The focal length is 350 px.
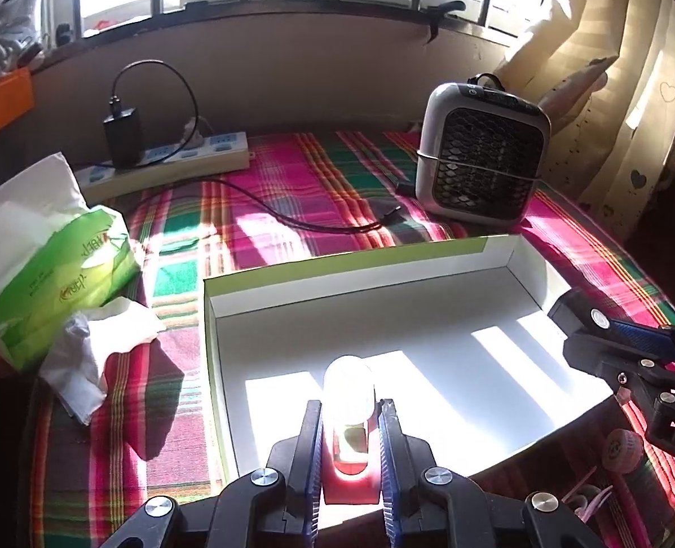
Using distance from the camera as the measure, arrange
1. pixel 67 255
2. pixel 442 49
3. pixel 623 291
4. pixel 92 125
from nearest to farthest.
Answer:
1. pixel 67 255
2. pixel 623 291
3. pixel 92 125
4. pixel 442 49

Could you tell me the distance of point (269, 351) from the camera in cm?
20.0

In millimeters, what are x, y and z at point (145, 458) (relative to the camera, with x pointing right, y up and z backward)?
(-104, -93, -145)

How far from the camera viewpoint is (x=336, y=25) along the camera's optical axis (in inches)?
17.79

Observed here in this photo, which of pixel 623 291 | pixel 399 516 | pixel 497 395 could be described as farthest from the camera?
pixel 623 291

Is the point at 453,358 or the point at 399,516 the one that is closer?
the point at 399,516

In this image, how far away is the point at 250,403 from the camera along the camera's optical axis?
173 mm

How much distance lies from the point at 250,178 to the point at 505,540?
387mm

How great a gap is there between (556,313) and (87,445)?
0.267m

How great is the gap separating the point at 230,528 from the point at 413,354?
0.547 feet

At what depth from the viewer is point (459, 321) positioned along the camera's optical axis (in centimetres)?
22.7

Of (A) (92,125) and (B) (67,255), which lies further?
(A) (92,125)

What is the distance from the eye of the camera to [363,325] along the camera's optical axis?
219mm

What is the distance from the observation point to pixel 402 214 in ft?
1.083

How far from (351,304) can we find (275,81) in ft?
1.418

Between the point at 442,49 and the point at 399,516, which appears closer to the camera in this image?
the point at 399,516

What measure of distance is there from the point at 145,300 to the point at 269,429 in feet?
0.456

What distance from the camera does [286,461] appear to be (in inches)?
3.16

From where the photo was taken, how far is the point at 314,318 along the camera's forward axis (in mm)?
221

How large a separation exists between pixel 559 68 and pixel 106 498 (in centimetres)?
78.8

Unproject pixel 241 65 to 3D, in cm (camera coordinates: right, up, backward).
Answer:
(-15.0, 33.0, -45.9)

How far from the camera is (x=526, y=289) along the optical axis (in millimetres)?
254

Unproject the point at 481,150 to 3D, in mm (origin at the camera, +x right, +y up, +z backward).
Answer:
(124, 112, -274)
